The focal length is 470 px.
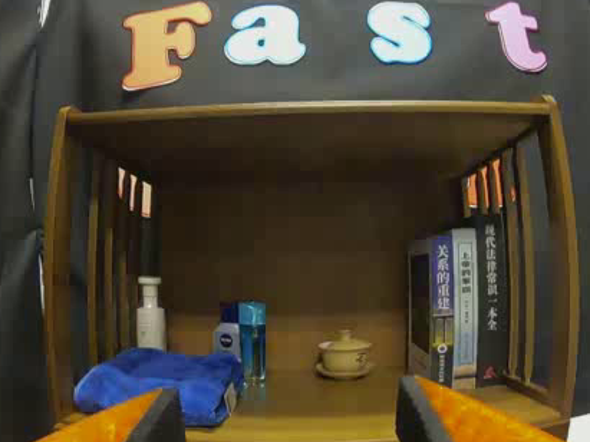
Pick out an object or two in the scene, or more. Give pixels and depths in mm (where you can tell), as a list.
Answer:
- countertop [313,403]: 580 mm
- wooden cabinet [306,240]: 829 mm
- blue cloth [162,382]
- white pump bottle [150,314]: 683 mm
- small blue box [249,339]: 695 mm

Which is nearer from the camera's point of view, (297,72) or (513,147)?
(513,147)

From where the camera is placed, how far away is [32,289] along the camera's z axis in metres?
1.15

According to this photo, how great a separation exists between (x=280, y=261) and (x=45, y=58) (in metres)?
1.22

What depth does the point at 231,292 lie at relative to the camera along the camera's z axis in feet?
2.68

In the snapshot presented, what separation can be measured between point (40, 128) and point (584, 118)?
66.97 inches

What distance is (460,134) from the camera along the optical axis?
0.57 m

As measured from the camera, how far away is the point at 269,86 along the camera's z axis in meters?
1.32

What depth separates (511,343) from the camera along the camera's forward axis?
57.5 centimetres

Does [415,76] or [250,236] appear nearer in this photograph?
[250,236]

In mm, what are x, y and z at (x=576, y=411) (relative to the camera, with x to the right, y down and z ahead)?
(797, 630, 1058)

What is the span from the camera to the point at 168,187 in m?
0.86

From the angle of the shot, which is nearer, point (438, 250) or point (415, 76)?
point (438, 250)

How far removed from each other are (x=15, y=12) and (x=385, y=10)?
1237 mm

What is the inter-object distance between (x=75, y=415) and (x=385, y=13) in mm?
1461

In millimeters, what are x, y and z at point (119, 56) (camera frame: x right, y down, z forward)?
(-573, -612, 1376)

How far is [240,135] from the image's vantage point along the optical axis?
0.57 meters

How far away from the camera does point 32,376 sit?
1055 mm
